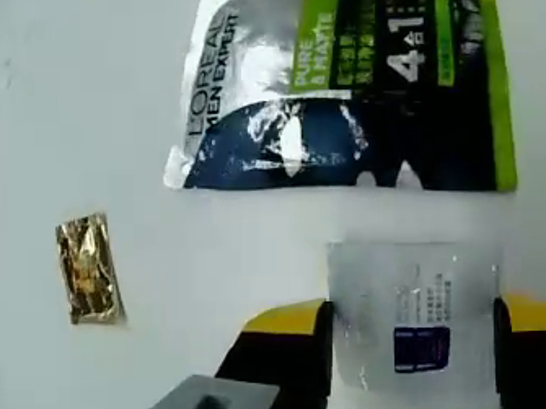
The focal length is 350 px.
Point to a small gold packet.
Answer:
[88,268]

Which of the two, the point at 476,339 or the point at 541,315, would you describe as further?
the point at 476,339

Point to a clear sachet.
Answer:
(414, 312)

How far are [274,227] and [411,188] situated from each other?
0.060 meters

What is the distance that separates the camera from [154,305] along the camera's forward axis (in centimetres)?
17.3

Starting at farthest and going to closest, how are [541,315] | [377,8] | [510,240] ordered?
[377,8] → [510,240] → [541,315]

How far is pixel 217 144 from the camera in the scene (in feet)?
0.519

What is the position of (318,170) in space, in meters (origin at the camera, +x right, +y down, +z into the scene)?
(0.019, -0.014, 0.140)

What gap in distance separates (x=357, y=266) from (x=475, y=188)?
0.186 feet

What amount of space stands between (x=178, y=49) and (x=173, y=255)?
108 millimetres

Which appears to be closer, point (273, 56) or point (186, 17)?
point (273, 56)

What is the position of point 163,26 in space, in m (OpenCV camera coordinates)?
(-0.076, -0.101, 0.186)

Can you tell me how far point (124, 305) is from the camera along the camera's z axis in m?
0.181

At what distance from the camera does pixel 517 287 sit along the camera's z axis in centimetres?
11.0

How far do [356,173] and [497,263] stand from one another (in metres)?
0.069

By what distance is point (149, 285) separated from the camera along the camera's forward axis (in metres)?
0.174

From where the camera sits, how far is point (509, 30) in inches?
4.51

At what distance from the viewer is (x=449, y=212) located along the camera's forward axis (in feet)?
0.402

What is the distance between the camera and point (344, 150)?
0.446 ft
